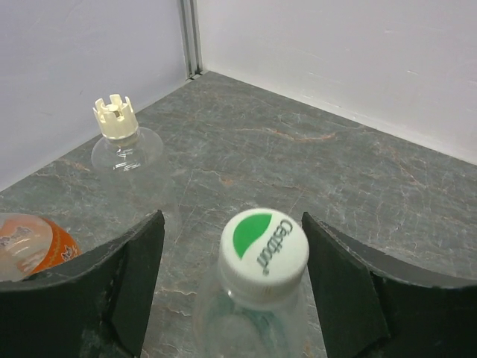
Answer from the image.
What's the horizontal offset of the green label at (x=254, y=225) from the tool tip in this view? Report lengths in m. Tell me briefly.
It's 0.009 m right.
If I'm looking through this camera, how far away is the green label at (x=254, y=225)? Report lengths in m. Tell me briefly.
The camera is 0.122 m from the green label at (x=254, y=225).
